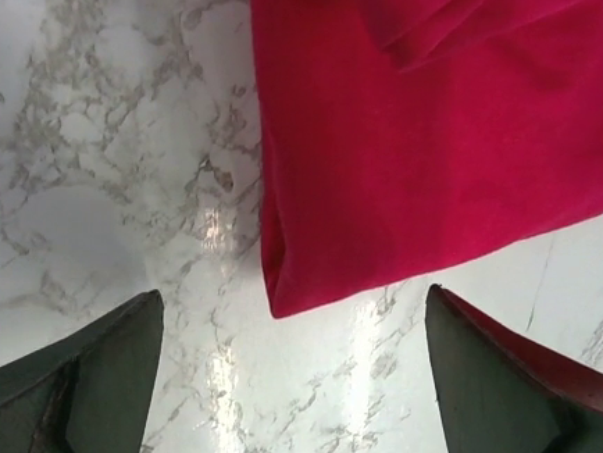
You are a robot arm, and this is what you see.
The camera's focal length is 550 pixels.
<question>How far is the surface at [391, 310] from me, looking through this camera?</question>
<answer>The camera is 20.4 centimetres from the surface at [391, 310].</answer>
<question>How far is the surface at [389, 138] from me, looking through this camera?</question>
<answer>The camera is 14.8 centimetres from the surface at [389, 138].</answer>
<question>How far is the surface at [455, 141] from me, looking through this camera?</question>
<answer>The camera is 15.8 centimetres from the surface at [455, 141].</answer>
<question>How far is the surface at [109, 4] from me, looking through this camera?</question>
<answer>The camera is 12.1 centimetres from the surface at [109, 4].</answer>
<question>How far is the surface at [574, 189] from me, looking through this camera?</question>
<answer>The camera is 18.5 centimetres from the surface at [574, 189].</answer>
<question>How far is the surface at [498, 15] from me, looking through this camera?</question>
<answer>The camera is 11.6 centimetres from the surface at [498, 15].</answer>
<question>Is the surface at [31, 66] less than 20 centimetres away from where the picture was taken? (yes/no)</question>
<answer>Yes</answer>
